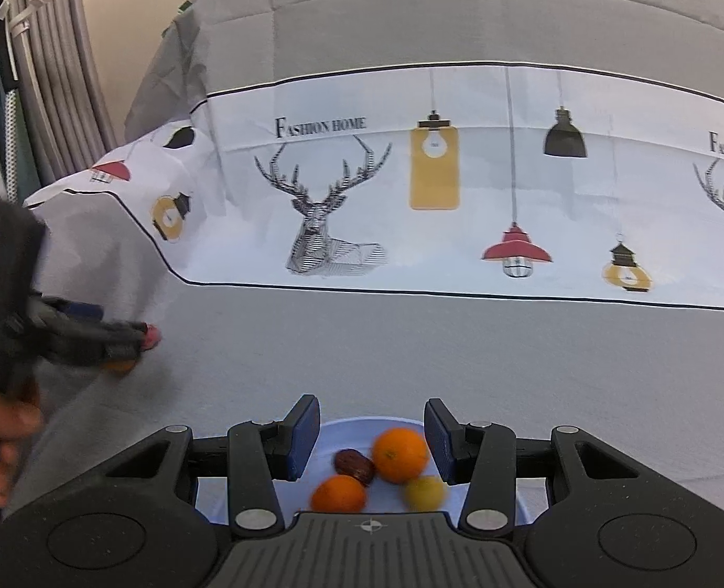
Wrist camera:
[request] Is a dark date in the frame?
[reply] Yes.
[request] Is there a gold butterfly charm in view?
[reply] No.
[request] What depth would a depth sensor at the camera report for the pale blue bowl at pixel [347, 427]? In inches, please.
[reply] Approx. 10.5 inches.
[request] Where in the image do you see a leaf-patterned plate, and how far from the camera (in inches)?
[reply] I can't find the leaf-patterned plate in this picture.
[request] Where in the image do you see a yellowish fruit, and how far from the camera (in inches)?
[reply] [426, 492], 8.9 inches
